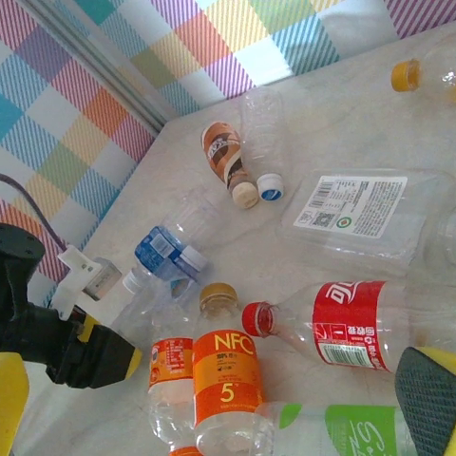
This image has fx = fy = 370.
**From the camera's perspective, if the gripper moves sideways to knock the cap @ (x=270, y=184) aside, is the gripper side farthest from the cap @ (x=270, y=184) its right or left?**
left

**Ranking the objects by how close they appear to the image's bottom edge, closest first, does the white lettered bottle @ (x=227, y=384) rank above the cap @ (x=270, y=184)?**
yes

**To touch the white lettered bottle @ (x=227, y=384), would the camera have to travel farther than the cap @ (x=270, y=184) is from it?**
no

